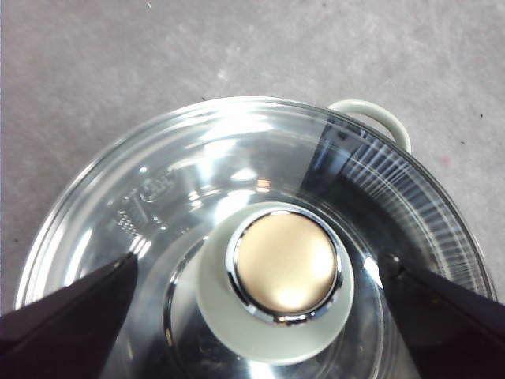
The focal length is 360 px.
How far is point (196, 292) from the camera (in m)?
0.157
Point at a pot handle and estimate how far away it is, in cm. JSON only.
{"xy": [351, 106], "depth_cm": 27.0}
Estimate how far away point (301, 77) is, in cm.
43.1
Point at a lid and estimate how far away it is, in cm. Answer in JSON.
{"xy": [156, 197], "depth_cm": 23.6}
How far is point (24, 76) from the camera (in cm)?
39.4
